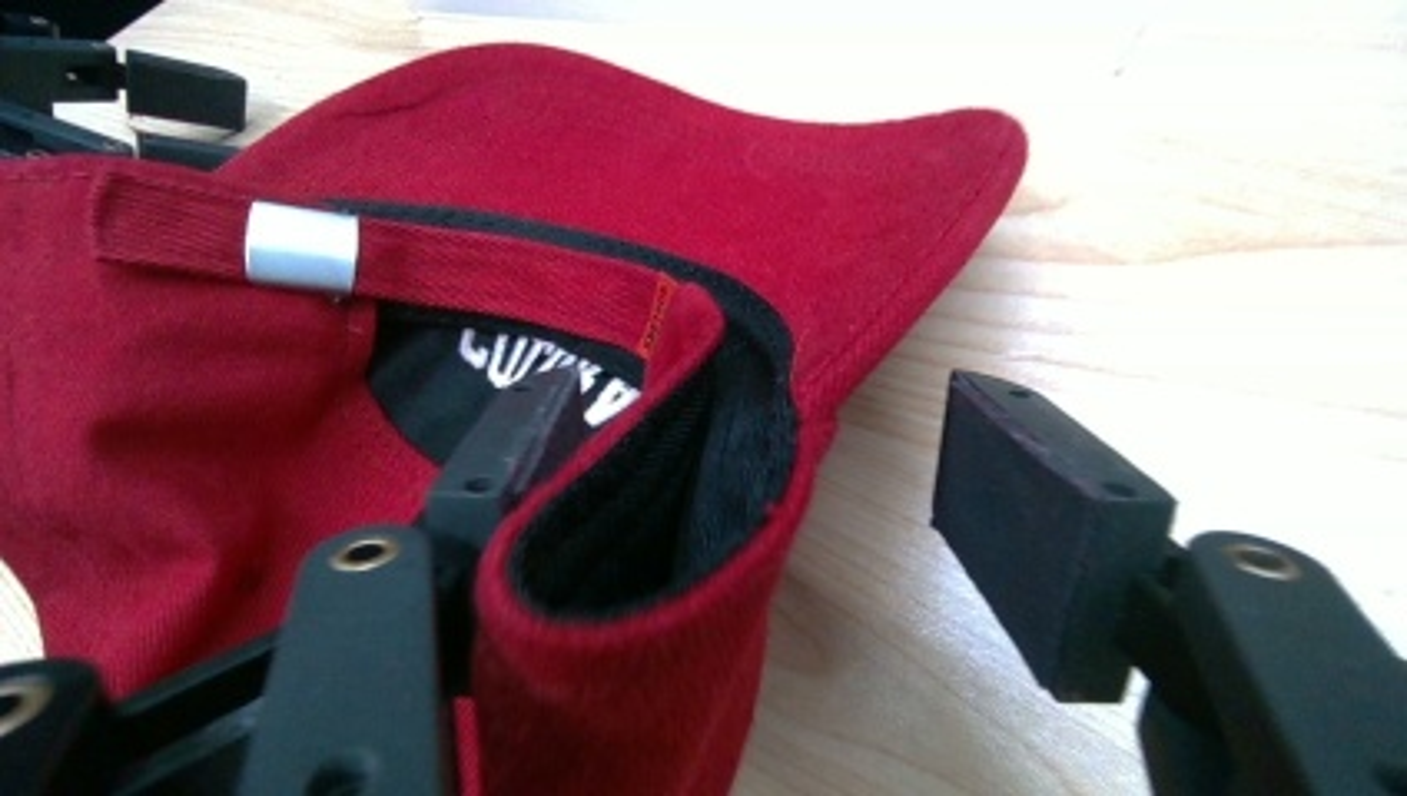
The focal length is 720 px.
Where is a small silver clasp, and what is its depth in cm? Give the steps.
Position in the image: (300, 247)
Edges: (296, 285), (307, 209)
Size in the image = sqrt((307 - 296)^2 + (285 - 209)^2) = 77 px
Actual size ≈ 1.7 cm
Depth = focal length * actual size / size in the image = 720 * 1.7 / 77 = 15.9 cm
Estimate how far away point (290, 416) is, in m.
0.17
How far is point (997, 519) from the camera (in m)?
0.09
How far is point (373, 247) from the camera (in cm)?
16.5
